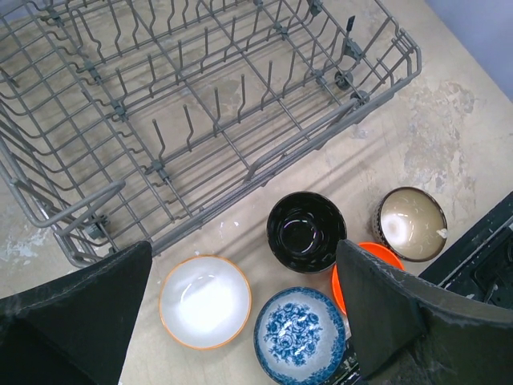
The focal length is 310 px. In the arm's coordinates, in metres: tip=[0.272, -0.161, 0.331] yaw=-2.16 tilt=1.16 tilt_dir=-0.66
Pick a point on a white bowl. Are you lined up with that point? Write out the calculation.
White bowl: at (205, 293)
Going straight down, the gripper lands at: (216, 282)
Gap right in the image ≈ -0.014 m
Gap up in the image ≈ -0.014 m
Image right, in the arm's axes = (cos(yaw), sin(yaw)) = (cos(-2.16), sin(-2.16)) = (-0.556, -0.831)
Image up, in the arm's axes = (-sin(yaw), cos(yaw)) = (0.831, -0.556)
Move = gap right × image right + gap up × image up = -0.014 × (-0.556, -0.831) + (-0.014) × (0.831, -0.556) = (-0.004, 0.019) m
New position = tip + move = (0.272, -0.161) + (-0.004, 0.019) = (0.268, -0.142) m
Length of the move = √((-0.004)² + 0.019²) = 0.019 m
Lined up (within 0.02 m)? 0.019 < 0.02, so yes
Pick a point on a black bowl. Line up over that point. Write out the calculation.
Black bowl: at (305, 222)
Going straight down, the gripper lands at: (216, 282)
Gap right in the image ≈ 0.129 m
Gap up in the image ≈ 0.088 m
Image right, in the arm's axes = (cos(yaw), sin(yaw)) = (cos(-2.16), sin(-2.16)) = (-0.556, -0.831)
Image up, in the arm's axes = (-sin(yaw), cos(yaw)) = (0.831, -0.556)
Move = gap right × image right + gap up × image up = 0.129 × (-0.556, -0.831) + 0.088 × (0.831, -0.556) = (0.001, -0.156) m
New position = tip + move = (0.272, -0.161) + (0.001, -0.156) = (0.273, -0.317) m
Length of the move = √(0.001² + (-0.156)²) = 0.156 m
Lined up before moving (within 0.02 m)? 0.156 ≥ 0.02, so no
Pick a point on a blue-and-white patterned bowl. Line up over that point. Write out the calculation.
Blue-and-white patterned bowl: at (300, 332)
Going straight down, the gripper lands at: (216, 282)
Gap right in the image ≈ 0.120 m
Gap up in the image ≈ -0.066 m
Image right, in the arm's axes = (cos(yaw), sin(yaw)) = (cos(-2.16), sin(-2.16)) = (-0.556, -0.831)
Image up, in the arm's axes = (-sin(yaw), cos(yaw)) = (0.831, -0.556)
Move = gap right × image right + gap up × image up = 0.120 × (-0.556, -0.831) + (-0.066) × (0.831, -0.556) = (-0.122, -0.063) m
New position = tip + move = (0.272, -0.161) + (-0.122, -0.063) = (0.150, -0.224) m
Length of the move = √((-0.122)² + (-0.063)²) = 0.137 m
Lined up before moving (within 0.02 m)? 0.137 ≥ 0.02, so no
